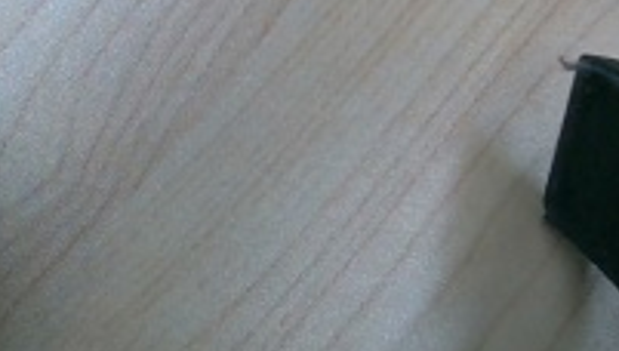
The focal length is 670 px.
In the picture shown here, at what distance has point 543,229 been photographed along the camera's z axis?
0.11 meters

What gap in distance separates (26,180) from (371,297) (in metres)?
0.06

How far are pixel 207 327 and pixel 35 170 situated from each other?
1.39 inches

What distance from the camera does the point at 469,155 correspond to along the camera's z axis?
0.11 metres

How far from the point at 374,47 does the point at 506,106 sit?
0.02 metres

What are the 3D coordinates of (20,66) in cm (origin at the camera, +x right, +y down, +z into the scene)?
(-4.7, -1.8, 10.2)

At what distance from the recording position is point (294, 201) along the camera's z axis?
0.346ft

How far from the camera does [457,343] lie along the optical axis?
106 millimetres

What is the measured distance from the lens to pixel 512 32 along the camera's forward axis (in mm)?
116

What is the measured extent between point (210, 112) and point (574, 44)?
6.0cm

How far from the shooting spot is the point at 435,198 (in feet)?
0.36

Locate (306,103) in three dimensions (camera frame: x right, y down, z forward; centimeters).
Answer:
(-0.1, -1.2, 10.9)

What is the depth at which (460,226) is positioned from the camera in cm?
10.9

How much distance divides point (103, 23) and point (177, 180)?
3.0 cm

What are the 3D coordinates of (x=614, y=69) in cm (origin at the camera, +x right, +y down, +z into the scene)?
(3.5, -1.3, 8.6)

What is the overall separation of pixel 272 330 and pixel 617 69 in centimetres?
5.6

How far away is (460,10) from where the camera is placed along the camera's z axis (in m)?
0.12

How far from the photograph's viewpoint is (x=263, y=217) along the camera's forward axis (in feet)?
0.34
